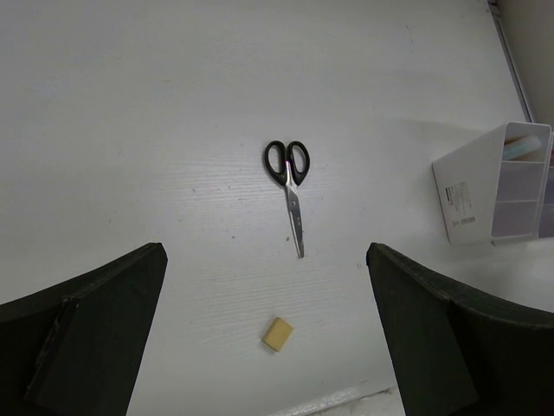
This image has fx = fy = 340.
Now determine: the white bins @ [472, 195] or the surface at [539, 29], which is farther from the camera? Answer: The surface at [539, 29]
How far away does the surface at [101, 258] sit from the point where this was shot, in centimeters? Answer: 35.3 centimeters
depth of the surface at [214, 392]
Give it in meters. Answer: 0.360 meters
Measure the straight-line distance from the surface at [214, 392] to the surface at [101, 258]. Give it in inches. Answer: 7.3 inches
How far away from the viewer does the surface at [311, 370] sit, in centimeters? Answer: 40.4 centimeters
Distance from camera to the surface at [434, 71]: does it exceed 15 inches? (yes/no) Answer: Yes
